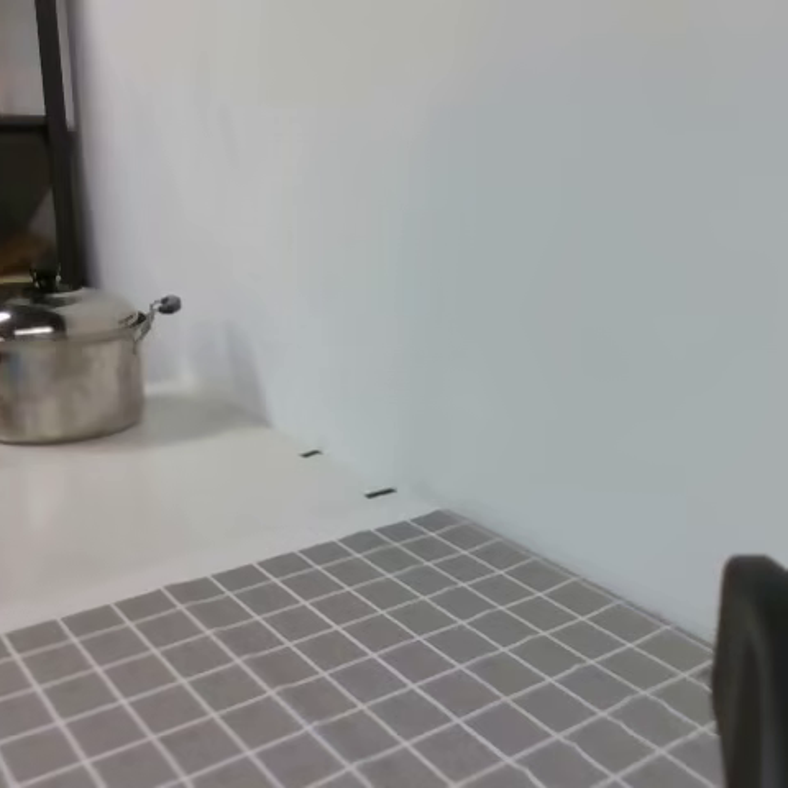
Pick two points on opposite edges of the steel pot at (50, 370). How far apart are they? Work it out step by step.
Physical span ≈ 18.0 cm
Opposite edges: (68, 290), (78, 439)
Span in pixels = √((78 - 68)² + (439 - 290)²) = 149 px
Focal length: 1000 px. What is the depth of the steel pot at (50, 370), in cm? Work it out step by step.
Distance = focal length × physical span / span in pixels = 1000 × 18.0 / 149 = 120.8 cm
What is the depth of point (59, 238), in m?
1.613
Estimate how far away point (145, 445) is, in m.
1.147
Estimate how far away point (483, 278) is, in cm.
86.0
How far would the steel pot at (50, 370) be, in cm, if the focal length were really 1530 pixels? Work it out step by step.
Distance = focal length × physical span / span in pixels = 1530 × 18.0 / 149 = 184.8 cm
